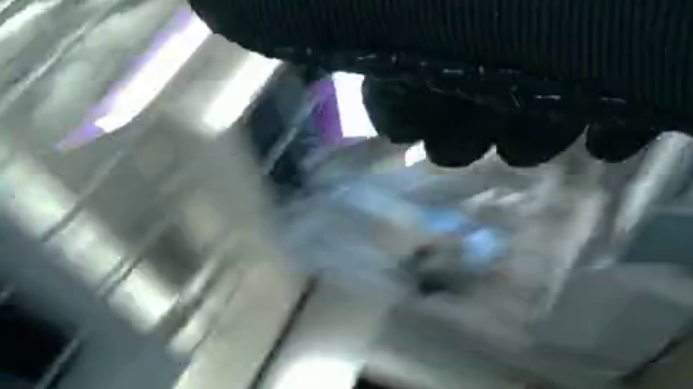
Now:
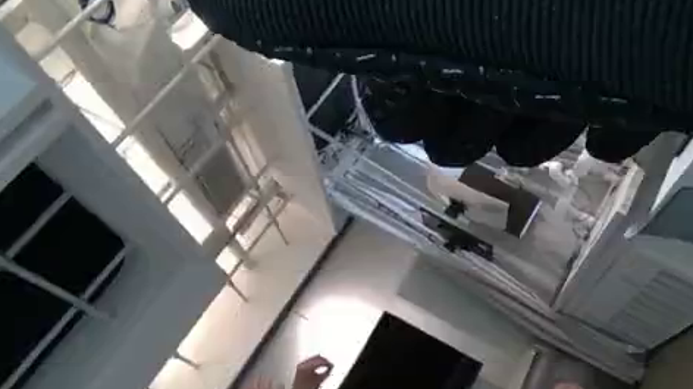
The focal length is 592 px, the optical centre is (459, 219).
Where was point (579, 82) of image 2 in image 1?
on the gripper
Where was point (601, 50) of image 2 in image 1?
on the gripper
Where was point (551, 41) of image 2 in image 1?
on the gripper
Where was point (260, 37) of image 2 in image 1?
on the gripper
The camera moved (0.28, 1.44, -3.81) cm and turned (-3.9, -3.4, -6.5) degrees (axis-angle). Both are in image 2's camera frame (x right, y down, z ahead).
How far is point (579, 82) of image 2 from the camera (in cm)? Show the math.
In image 1: it moves with the camera, so can't triangulate
Depth ≈ 7.9 cm
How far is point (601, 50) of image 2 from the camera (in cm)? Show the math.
In image 1: it moves with the camera, so can't triangulate
Depth ≈ 7.6 cm
